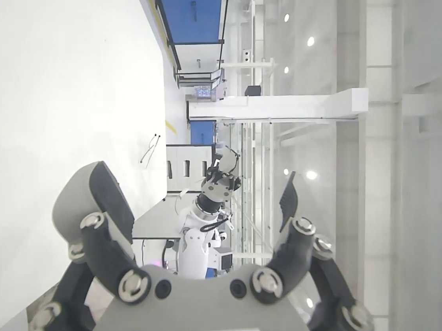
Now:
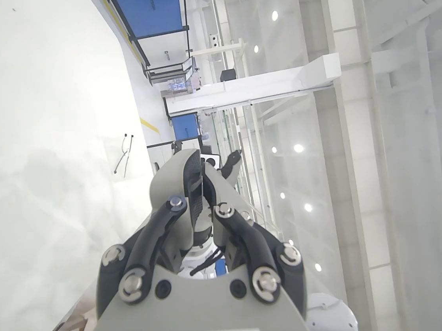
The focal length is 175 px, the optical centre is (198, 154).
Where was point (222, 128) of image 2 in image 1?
[237, 140]
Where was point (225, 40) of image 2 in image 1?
[257, 56]
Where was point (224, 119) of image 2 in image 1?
[241, 132]
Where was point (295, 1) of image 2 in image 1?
[334, 31]
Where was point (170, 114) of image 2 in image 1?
[190, 117]
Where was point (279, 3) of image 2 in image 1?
[317, 31]
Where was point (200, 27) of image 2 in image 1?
[235, 41]
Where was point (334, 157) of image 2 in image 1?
[346, 191]
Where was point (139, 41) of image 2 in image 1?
[176, 46]
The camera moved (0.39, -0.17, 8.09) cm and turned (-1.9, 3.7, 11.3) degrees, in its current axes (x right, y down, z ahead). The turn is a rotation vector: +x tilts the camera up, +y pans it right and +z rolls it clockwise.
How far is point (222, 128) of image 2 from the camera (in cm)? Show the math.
Match in image 1: (237, 140)
Lens distortion: small
With the camera's turn undone = (237, 140) rotated by (1.9, -3.7, -11.3) degrees = (221, 128)
Disparity in x = 221 - 222 = -1 px, too small to triangulate
Estimated depth ≈ 468.1 cm
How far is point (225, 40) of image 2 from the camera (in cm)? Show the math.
Match in image 1: (257, 56)
Lens distortion: small
With the camera's turn undone = (257, 56) rotated by (1.9, -3.7, -11.3) degrees = (225, 41)
Disparity in y = 41 - 40 = 1 px, too small to triangulate
Estimated depth ≈ 415.7 cm
